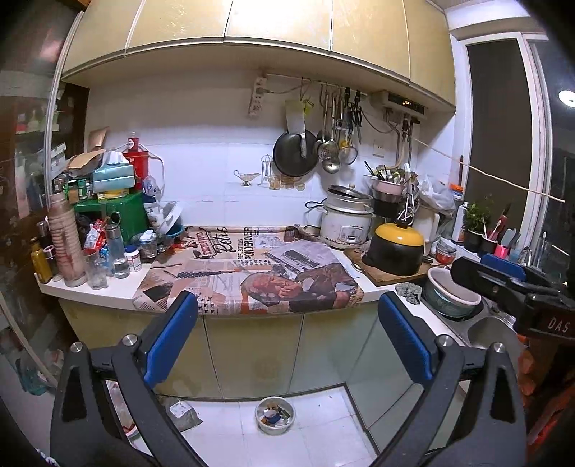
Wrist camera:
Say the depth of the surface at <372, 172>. 108.3 centimeters.
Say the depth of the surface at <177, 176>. 95.4 centimeters.
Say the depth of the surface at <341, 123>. 94.6 centimeters.
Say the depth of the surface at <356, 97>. 92.9 centimeters.
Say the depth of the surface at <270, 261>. 87.2 centimeters.
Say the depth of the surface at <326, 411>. 87.8 centimeters.
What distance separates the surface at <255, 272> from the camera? 78.5 centimeters.
